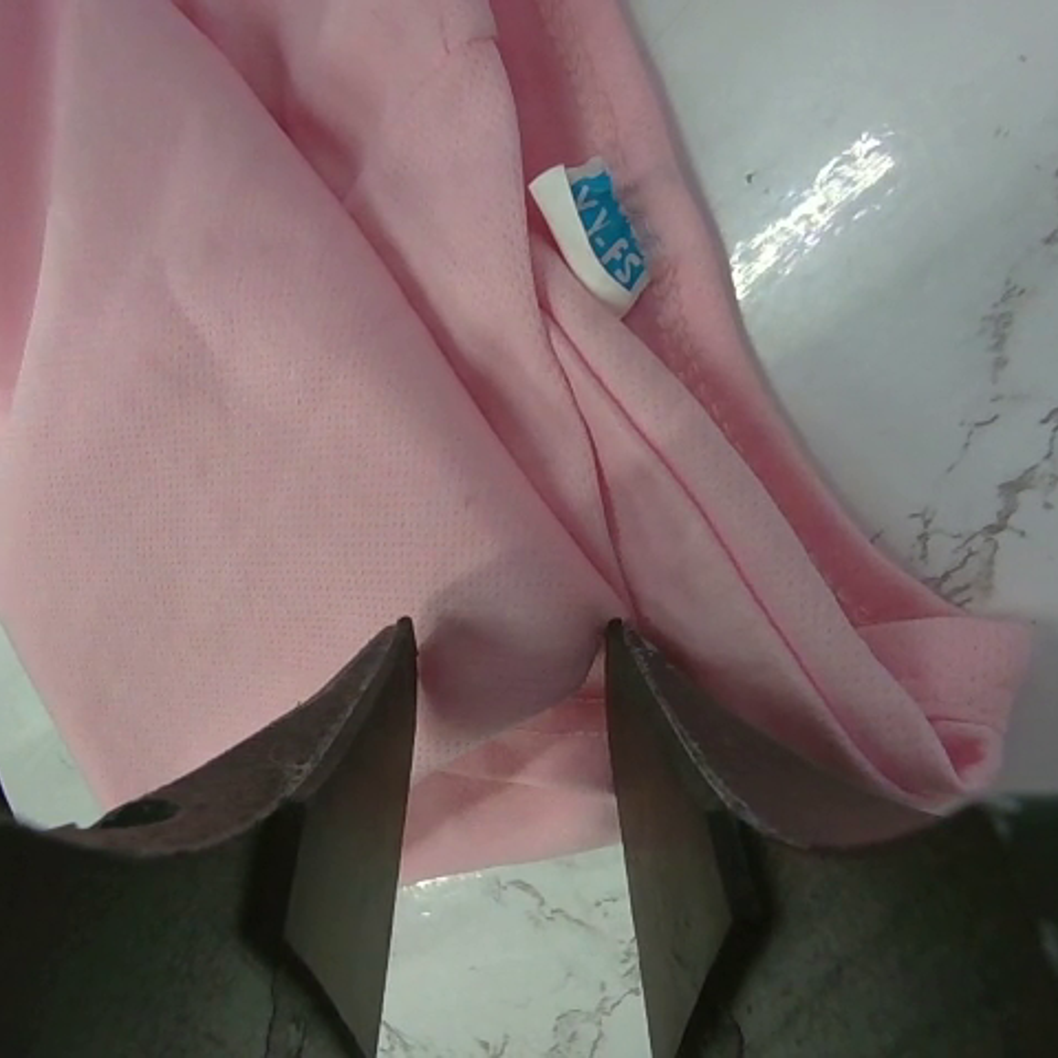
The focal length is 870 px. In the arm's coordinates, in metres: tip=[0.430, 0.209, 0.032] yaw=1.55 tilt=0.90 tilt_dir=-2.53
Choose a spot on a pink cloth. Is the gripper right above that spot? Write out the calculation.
Pink cloth: at (292, 391)
Spot straight below the gripper: (509, 651)
Offset right in the picture ≈ -0.039 m
Offset up in the picture ≈ 0.044 m
Picture right, in the arm's axes = (cos(yaw), sin(yaw)) = (cos(1.55), sin(1.55)) = (0.021, 1.000)
Picture up, in the arm's axes = (-sin(yaw), cos(yaw)) = (-1.000, 0.021)
Move = offset right · picture right + offset up · picture up = -0.039 · (0.021, 1.000) + 0.044 · (-1.000, 0.021) = (-0.045, -0.038) m
Target = tip + move = (0.430, 0.209) + (-0.045, -0.038) = (0.385, 0.171) m
Length of the move = √((-0.045)² + (-0.038)²) = 0.059 m
Lined up (within 0.02 m)? 0.059 ≥ 0.02, so no
